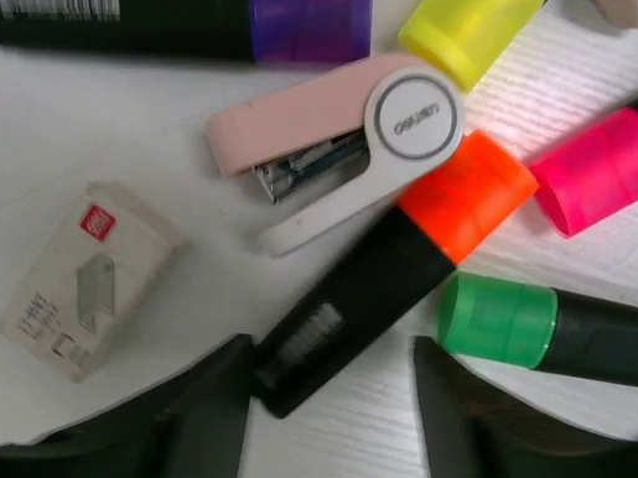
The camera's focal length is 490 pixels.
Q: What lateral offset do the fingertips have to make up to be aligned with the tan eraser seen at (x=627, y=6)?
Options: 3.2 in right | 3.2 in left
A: 3.2 in right
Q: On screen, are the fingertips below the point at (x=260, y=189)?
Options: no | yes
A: yes
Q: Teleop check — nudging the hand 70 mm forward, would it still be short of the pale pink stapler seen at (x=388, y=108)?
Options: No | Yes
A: No
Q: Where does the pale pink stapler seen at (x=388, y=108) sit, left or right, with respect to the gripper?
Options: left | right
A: right
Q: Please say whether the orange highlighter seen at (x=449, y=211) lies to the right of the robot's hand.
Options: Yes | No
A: Yes
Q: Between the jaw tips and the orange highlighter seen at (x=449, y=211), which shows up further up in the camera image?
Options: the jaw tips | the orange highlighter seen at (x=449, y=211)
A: the orange highlighter seen at (x=449, y=211)
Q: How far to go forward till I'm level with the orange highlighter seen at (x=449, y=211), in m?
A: 0.021 m
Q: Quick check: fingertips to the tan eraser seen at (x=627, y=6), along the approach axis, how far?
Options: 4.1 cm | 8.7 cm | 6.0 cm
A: 6.0 cm
